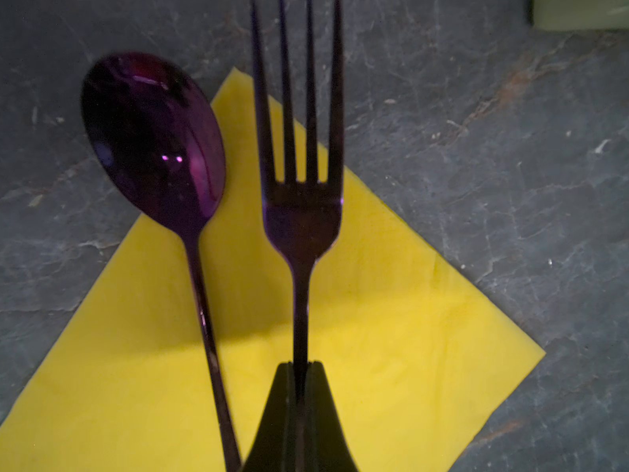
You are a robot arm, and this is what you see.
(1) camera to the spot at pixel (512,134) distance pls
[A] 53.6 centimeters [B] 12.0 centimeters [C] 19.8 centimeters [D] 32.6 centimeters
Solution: B
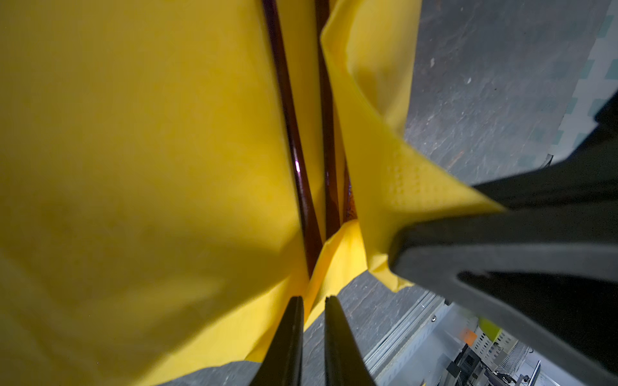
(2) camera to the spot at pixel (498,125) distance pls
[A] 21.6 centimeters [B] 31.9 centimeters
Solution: A
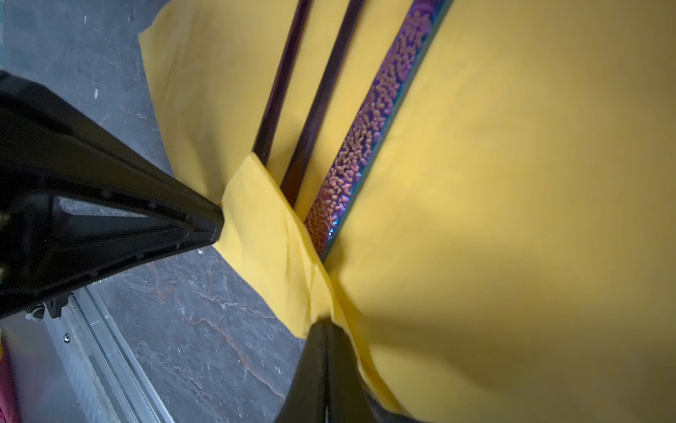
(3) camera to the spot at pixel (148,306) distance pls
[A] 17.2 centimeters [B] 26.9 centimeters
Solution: A
